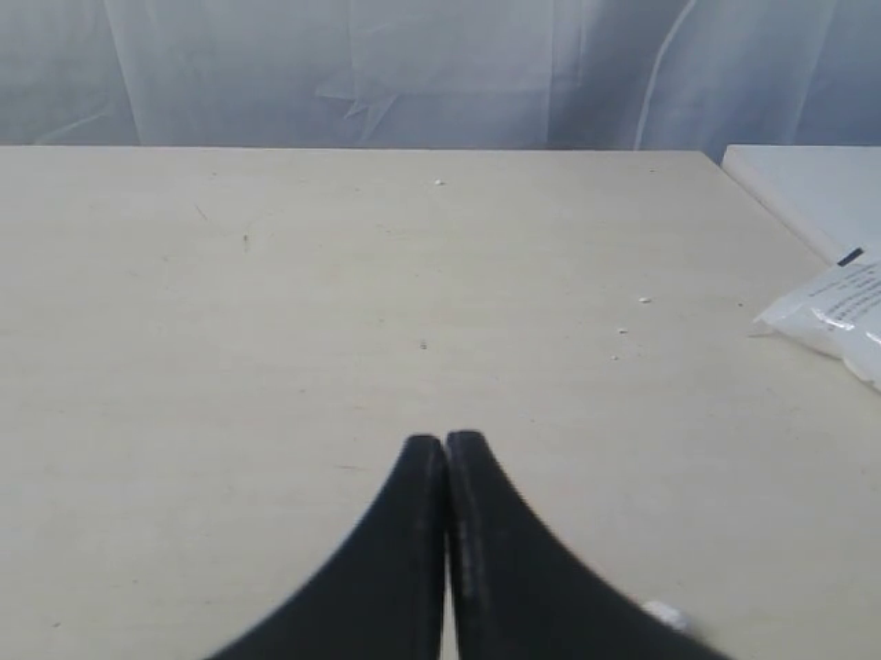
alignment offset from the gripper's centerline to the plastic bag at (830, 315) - right: 22.1 centimetres; down: 6.8 centimetres
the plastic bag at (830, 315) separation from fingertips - 34.2 centimetres
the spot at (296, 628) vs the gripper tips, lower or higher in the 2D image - lower
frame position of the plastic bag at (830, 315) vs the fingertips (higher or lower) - higher
